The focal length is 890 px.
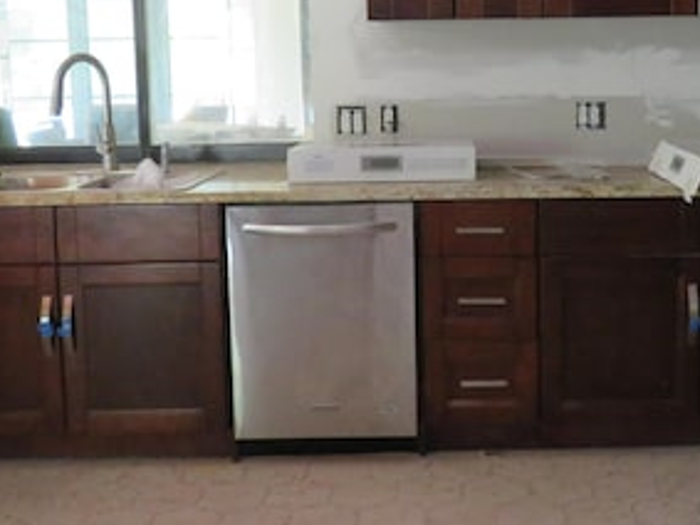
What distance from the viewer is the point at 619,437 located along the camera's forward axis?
9.19 feet

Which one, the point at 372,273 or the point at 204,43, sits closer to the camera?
the point at 372,273

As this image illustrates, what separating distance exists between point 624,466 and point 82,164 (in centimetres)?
220

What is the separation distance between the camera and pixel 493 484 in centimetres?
271

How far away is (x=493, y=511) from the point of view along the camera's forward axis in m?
2.56

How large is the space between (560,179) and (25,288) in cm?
169

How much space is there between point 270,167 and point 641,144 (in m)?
1.34

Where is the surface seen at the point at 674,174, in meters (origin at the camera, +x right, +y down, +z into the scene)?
(0.99, -0.26, 2.63)

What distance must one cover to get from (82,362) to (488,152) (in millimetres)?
1477

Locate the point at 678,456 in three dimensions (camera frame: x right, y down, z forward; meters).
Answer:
(1.02, 0.60, 2.75)

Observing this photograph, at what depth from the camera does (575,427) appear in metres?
2.81

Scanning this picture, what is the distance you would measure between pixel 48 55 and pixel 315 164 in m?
1.26

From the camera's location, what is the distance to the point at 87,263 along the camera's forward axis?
2.93m

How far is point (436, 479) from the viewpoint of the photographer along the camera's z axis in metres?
2.77

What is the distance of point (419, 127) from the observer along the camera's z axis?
10.4ft

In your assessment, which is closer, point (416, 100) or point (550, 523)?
point (550, 523)

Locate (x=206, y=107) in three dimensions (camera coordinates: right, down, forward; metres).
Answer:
(-0.52, -0.58, 3.41)

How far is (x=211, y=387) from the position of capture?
2.95 metres

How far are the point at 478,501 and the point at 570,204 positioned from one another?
2.92 ft

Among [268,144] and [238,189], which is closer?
[238,189]

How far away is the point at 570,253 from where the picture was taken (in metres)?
2.67
